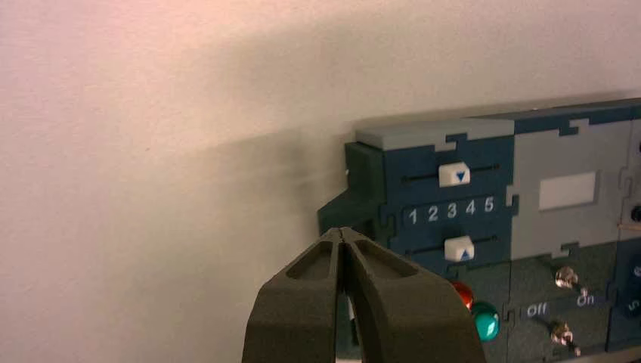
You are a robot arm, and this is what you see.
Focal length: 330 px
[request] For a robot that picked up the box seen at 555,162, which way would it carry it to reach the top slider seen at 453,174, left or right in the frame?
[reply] Left.
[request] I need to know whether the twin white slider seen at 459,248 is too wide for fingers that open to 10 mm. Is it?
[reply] Yes.
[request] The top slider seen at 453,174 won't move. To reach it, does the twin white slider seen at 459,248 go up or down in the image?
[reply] Up.
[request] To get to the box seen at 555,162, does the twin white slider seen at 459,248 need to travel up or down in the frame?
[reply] Up.
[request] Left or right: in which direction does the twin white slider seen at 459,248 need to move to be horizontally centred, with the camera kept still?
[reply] Left.
